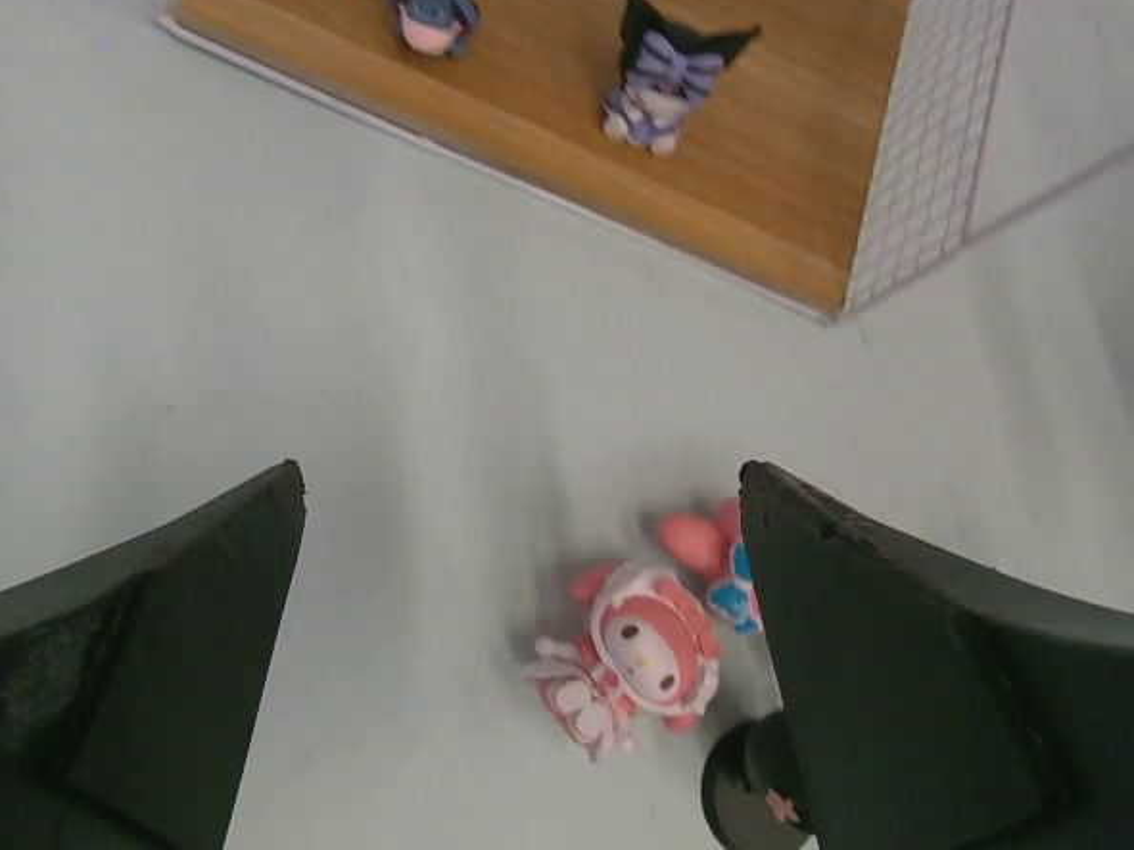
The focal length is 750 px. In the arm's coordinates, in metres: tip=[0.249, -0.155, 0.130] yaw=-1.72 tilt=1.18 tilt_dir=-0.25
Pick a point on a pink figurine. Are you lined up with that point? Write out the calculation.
Pink figurine: at (645, 653)
Going straight down, the gripper lands at: (442, 541)
Error right in the picture ≈ 0.060 m
Error up in the picture ≈ -0.037 m
Picture right, in the arm's axes = (cos(yaw), sin(yaw)) = (cos(-1.72), sin(-1.72)) = (-0.149, -0.989)
Picture up, in the arm's axes = (-sin(yaw), cos(yaw)) = (0.989, -0.149)
Move = error right × picture right + error up × picture up = 0.060 × (-0.149, -0.989) + (-0.037) × (0.989, -0.149) = (-0.046, -0.054) m
New position = tip + move = (0.249, -0.155) + (-0.046, -0.054) = (0.203, -0.209) m
Distance to move = √((-0.046)² + (-0.054)²) = 0.071 m
Lined up (within 0.02 m)? 0.071 ≥ 0.02, so no
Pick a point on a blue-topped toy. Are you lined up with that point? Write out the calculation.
Blue-topped toy: at (436, 16)
Going straight down, the gripper lands at: (442, 541)
Error right in the picture ≈ -0.013 m
Error up in the picture ≈ 0.181 m
Picture right, in the arm's axes = (cos(yaw), sin(yaw)) = (cos(-1.72), sin(-1.72)) = (-0.149, -0.989)
Picture up, in the arm's axes = (-sin(yaw), cos(yaw)) = (0.989, -0.149)
Move = error right × picture right + error up × picture up = -0.013 × (-0.149, -0.989) + 0.181 × (0.989, -0.149) = (0.181, -0.014) m
New position = tip + move = (0.249, -0.155) + (0.181, -0.014) = (0.430, -0.169) m
Distance to move = √(0.181² + (-0.014)²) = 0.182 m
Lined up (within 0.02 m)? 0.182 ≥ 0.02, so no
